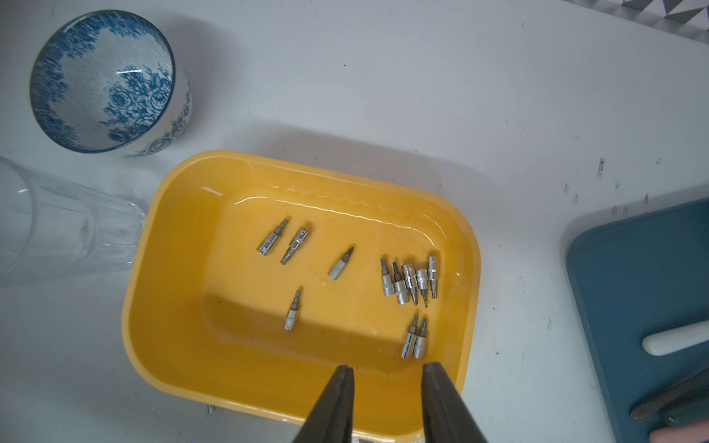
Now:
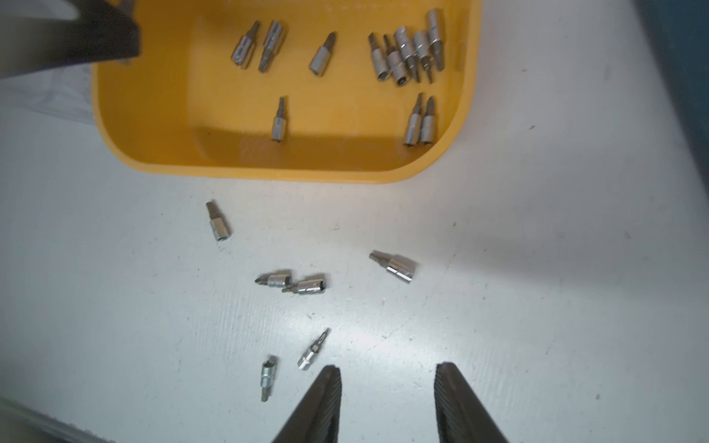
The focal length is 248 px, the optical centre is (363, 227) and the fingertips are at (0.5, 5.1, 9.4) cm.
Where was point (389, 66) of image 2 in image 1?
[395, 290]
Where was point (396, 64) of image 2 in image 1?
[401, 291]
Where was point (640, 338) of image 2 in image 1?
out of view
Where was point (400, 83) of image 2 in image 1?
[402, 302]
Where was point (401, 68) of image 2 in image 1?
[404, 294]
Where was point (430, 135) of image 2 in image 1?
[421, 354]
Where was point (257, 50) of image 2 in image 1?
[282, 242]
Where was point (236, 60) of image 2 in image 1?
[262, 251]
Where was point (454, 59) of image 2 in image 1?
[445, 292]
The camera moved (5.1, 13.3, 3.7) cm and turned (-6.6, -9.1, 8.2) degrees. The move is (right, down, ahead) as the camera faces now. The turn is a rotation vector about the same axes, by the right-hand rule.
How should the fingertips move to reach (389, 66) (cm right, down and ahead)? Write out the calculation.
Same point in image 1: (395, 290)
Lens distortion: small, but non-square pixels can throw off triangulation
Depth ≈ 18.8 cm
Right of the camera ≈ 2.0 cm
Down from the camera ≈ -11.4 cm
From the fingertips = (right, down, depth) - fingertips = (2.0, -11.4, 18.8) - (0.5, 5.1, 9.4) = (1.5, -16.5, 9.4) cm
Between the fingers? no
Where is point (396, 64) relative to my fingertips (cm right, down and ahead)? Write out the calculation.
Same point in image 1: (401, 291)
Lens distortion: small, but non-square pixels can throw off triangulation
Depth ≈ 18.5 cm
Right of the camera ≈ 2.4 cm
Down from the camera ≈ -11.4 cm
From the fingertips = (right, down, depth) - fingertips = (2.4, -11.4, 18.5) - (0.5, 5.1, 9.4) = (1.9, -16.5, 9.1) cm
Between the fingers? no
